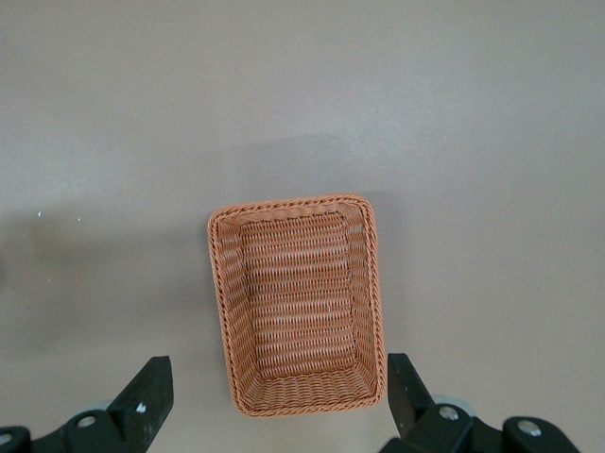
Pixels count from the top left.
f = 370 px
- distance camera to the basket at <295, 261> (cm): 59.2
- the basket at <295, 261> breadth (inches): 9.4
